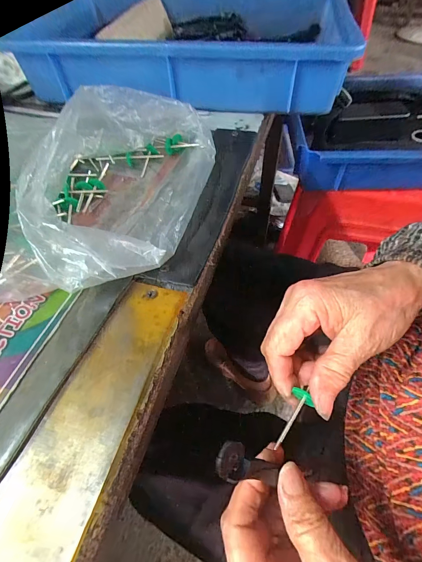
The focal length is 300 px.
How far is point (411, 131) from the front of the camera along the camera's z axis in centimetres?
56.9

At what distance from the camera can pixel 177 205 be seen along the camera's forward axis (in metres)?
0.260

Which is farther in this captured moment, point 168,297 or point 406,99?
point 406,99

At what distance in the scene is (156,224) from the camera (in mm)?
245

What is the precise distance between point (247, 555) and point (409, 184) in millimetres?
530

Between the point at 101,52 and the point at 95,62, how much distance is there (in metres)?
0.019

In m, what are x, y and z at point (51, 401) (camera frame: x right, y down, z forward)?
(-0.095, 0.072, 0.178)

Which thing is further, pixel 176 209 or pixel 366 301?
pixel 176 209

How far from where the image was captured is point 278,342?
0.194m

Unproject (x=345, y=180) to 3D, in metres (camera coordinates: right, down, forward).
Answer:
(0.212, -0.158, 0.472)

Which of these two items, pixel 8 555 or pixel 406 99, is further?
pixel 406 99

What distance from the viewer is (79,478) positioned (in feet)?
0.505

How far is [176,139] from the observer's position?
13.27 inches

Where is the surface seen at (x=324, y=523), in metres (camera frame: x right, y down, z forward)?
(0.059, 0.126, 0.155)

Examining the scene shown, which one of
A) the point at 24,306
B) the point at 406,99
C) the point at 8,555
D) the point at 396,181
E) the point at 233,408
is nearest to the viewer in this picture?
the point at 8,555

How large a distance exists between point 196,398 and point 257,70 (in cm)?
71.2

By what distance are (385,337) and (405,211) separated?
41.8 cm

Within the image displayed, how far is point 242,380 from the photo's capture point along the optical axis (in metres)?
0.745

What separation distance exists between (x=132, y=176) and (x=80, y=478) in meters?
0.274

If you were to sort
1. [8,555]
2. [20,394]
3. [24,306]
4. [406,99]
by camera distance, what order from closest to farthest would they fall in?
[8,555] → [20,394] → [24,306] → [406,99]

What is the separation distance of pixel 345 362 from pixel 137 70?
0.428 meters

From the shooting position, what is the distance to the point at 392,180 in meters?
0.471

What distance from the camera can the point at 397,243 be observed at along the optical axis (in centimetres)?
23.9
